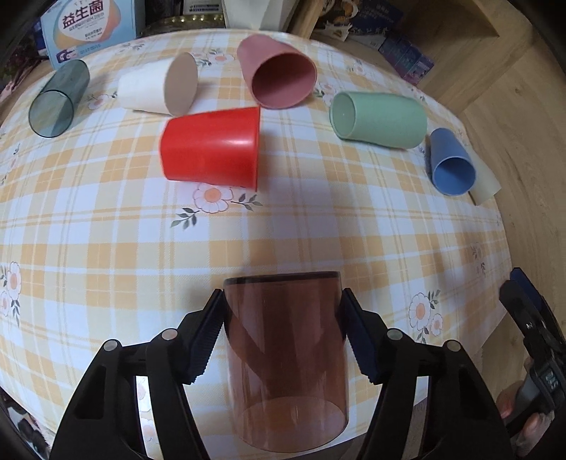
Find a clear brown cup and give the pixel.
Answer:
(286,350)

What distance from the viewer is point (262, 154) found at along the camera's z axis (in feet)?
0.600

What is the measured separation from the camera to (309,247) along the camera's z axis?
0.552 feet

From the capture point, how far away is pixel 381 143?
219mm

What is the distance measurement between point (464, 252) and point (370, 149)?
206mm

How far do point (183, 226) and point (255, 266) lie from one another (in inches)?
2.38

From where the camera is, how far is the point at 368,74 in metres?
0.313

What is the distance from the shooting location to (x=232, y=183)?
0.139m

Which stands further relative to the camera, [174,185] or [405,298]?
[405,298]

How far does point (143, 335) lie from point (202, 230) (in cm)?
8.8

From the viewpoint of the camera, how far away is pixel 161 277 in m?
0.132

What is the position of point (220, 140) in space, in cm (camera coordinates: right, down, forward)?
(-3.6, -5.5, 11.6)

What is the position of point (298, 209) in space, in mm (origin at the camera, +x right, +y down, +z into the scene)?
(13, -21, 175)

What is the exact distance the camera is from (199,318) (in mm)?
84

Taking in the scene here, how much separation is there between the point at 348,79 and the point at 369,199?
0.237m

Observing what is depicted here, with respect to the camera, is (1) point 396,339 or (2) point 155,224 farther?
(2) point 155,224

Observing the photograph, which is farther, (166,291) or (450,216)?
(450,216)

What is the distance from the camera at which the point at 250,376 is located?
0.082 m
